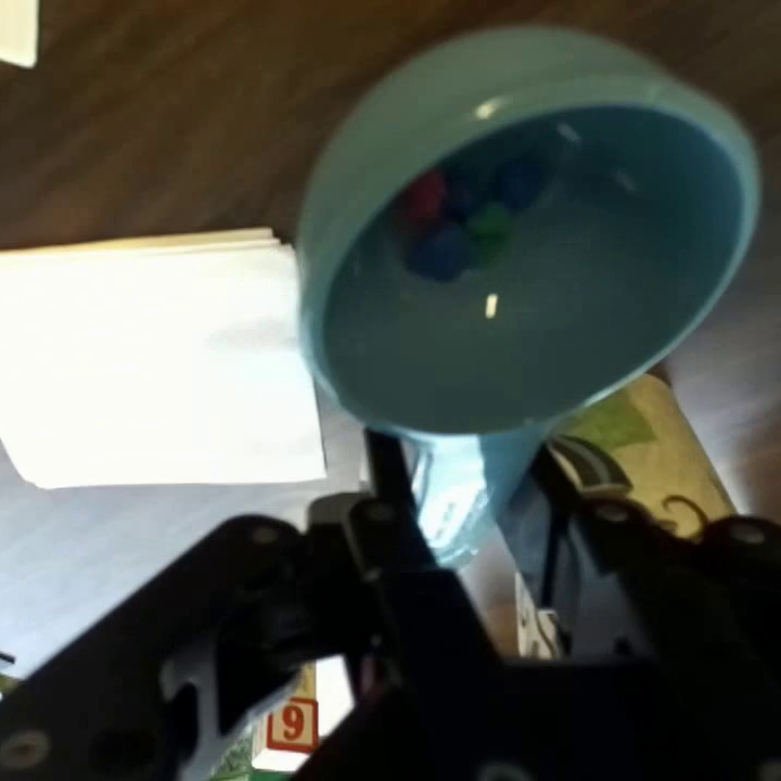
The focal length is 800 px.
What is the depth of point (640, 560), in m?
0.109
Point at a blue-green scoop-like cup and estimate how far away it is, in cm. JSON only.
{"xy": [466, 359], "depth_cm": 13.0}
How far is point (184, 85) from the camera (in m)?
0.202
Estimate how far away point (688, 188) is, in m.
0.099
